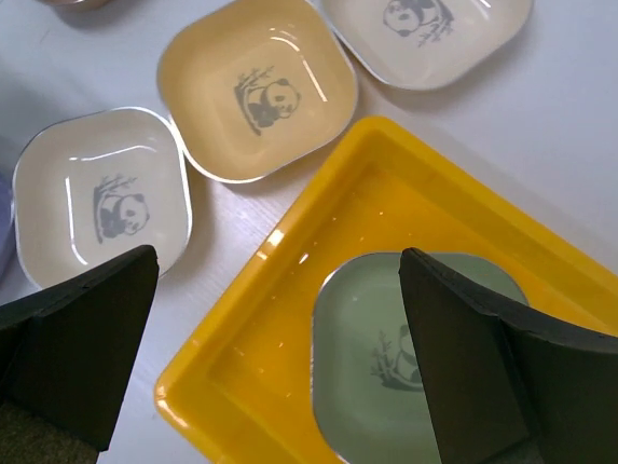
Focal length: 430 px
<question>How far must the arm move sideways so the gripper is aligned with the green plate near [368, 396]? I need it in cm. Format: JSON Count right as positive.</question>
<answer>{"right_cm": 5.8}</answer>
<question>How far must the arm move sideways so the gripper is aligned with the cream plate near [100, 182]? I need it in cm. Format: JSON Count right as positive.</question>
<answer>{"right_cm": -16.2}</answer>
<question>Range to the cream plate near [100, 182]? I need it in cm. Format: JSON</question>
<answer>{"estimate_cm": 36.6}</answer>
